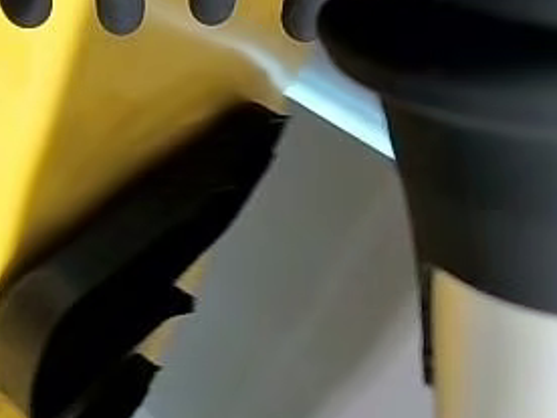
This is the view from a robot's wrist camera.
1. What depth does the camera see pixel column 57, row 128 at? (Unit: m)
0.247 metres from the camera.
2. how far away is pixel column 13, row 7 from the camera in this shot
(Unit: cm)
13.9 centimetres.
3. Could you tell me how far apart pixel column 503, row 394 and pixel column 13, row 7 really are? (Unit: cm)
I get 12.6 centimetres.
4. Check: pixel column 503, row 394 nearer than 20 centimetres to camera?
yes
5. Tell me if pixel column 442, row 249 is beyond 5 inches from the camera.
no
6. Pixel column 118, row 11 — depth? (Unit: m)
Roughly 0.158 metres from the viewpoint.
